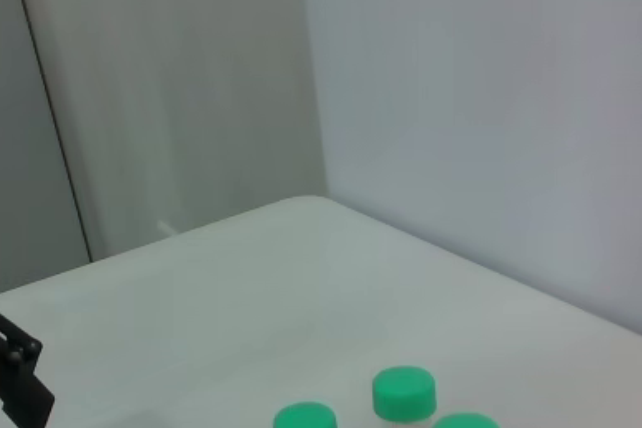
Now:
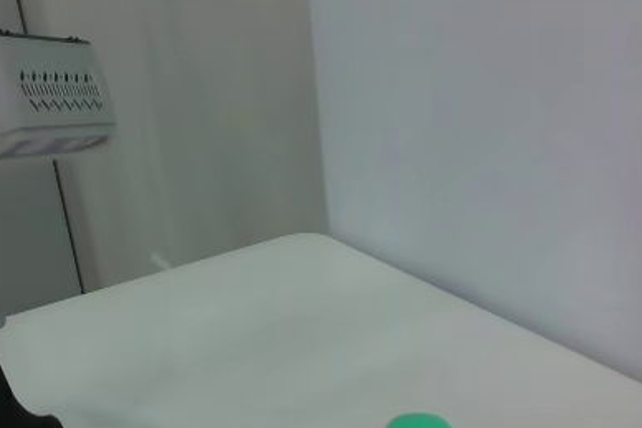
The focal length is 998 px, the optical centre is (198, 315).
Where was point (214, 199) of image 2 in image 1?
[217, 164]
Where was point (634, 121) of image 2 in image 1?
[618, 75]
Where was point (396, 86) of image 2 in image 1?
[388, 48]
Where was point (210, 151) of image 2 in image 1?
[212, 116]
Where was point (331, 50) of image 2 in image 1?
[324, 13]
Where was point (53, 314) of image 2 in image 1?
[60, 285]
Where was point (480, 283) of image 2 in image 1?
[476, 239]
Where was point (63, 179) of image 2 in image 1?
[68, 149]
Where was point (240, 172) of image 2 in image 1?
[242, 137]
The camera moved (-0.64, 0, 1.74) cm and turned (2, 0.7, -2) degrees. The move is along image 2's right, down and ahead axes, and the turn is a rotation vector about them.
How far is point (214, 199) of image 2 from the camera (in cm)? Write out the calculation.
In image 1: (217, 164)
Lens distortion: small
Corrected for the turn = (217, 164) rotated by (-2, -0.7, 2) degrees = (209, 200)
Shift in x = 209 − 214 = -5 px, too small to triangulate
Estimated depth ≈ 139.0 cm
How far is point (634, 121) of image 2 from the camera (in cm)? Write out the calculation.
In image 1: (618, 75)
Lens distortion: small
Corrected for the turn = (618, 75) rotated by (-2, -0.7, 2) degrees = (608, 127)
Shift in x = 608 − 634 = -26 px
Pixels from centre = 608 − 198 = 410 px
Depth = (focal length × move right − pixels from centre × move ahead) ÷ shift = (998 × (-0.64) − 410 × 1.74) ÷ (-26) = (-638.72 − 713.4) ÷ (-26) = -1352.12 ÷ (-26) = 52.0 cm
